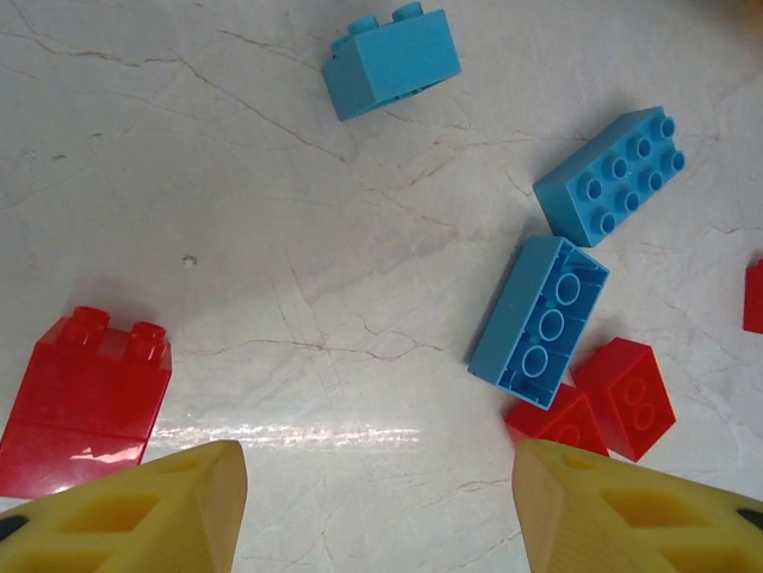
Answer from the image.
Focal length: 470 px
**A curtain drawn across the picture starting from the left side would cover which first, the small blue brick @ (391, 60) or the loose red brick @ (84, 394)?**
The loose red brick

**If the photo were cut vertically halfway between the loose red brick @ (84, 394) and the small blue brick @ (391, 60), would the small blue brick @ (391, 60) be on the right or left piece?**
Right

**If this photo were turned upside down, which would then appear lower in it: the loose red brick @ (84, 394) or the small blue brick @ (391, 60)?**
The small blue brick

